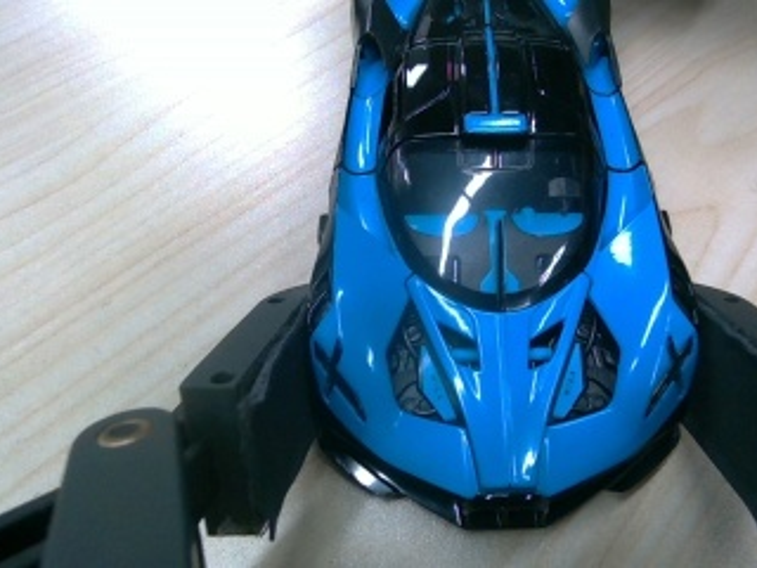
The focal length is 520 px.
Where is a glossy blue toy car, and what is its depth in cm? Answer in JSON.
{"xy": [500, 315], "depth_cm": 7.6}
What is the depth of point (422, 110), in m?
0.085
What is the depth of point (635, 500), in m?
0.096
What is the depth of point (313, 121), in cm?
14.4
